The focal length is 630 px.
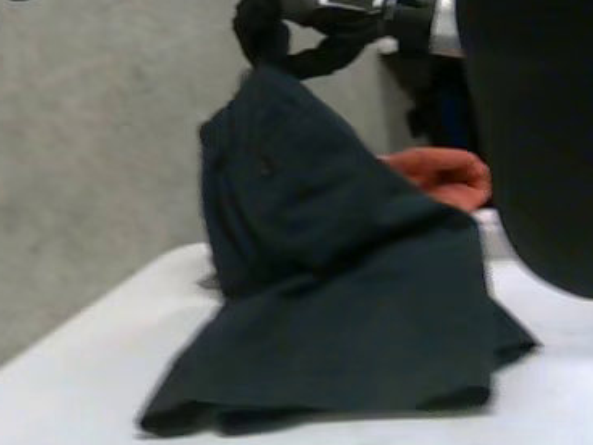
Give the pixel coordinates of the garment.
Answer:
(339,305)

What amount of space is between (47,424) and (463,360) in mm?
366

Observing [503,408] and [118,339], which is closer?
[503,408]

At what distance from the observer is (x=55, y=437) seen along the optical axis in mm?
533

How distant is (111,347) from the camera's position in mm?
686

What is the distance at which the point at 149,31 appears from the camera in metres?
1.00

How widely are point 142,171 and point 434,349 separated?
63.4 centimetres

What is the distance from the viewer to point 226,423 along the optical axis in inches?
19.06

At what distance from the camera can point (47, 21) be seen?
0.83 metres

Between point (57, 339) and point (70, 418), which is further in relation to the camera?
point (57, 339)

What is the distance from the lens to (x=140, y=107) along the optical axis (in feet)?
3.19

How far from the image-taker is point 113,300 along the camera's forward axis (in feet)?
2.76

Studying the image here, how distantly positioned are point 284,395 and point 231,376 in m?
0.04

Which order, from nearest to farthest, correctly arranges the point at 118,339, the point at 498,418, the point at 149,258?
the point at 498,418 < the point at 118,339 < the point at 149,258

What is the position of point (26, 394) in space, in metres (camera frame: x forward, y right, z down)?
(0.633, -0.278, 0.178)

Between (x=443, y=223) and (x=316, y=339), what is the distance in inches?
5.15

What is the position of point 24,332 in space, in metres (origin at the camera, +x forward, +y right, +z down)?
(0.765, -0.340, 0.140)

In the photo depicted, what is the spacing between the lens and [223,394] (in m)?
0.47
